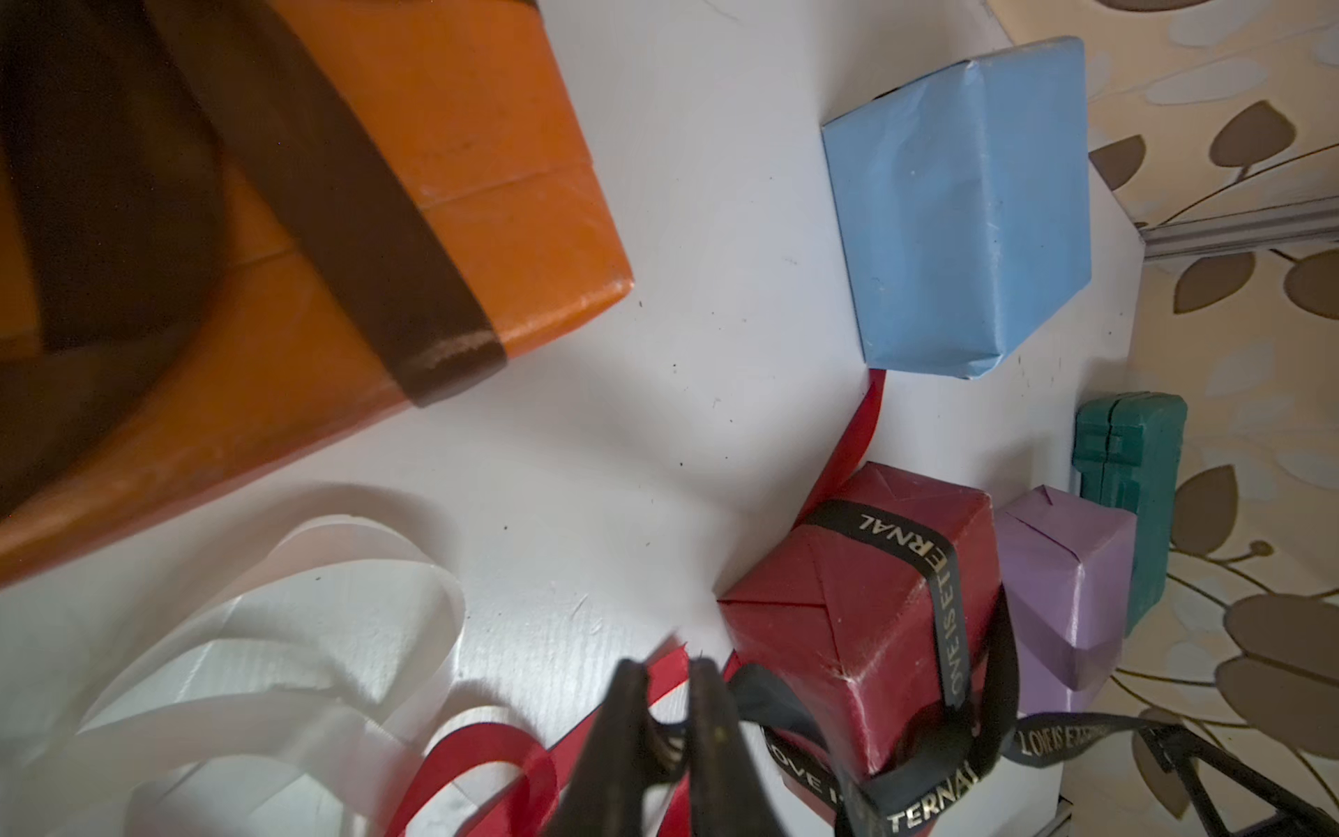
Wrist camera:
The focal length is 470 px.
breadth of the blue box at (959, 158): 14.0 centimeters
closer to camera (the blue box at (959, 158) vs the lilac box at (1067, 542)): the blue box
